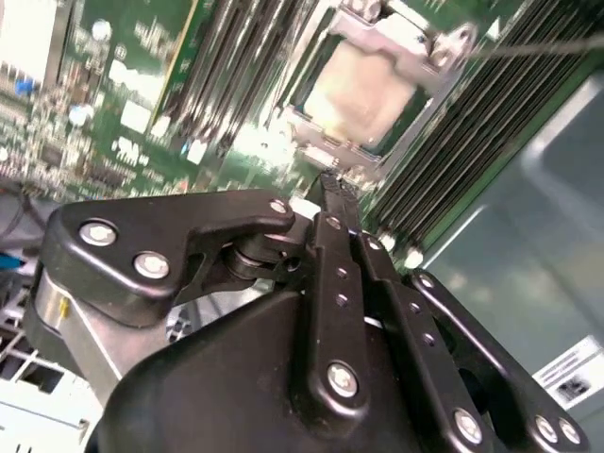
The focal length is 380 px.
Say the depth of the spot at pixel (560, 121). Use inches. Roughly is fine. 7 inches
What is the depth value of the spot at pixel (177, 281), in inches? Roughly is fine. 3 inches
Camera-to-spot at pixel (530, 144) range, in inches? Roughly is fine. 8 inches
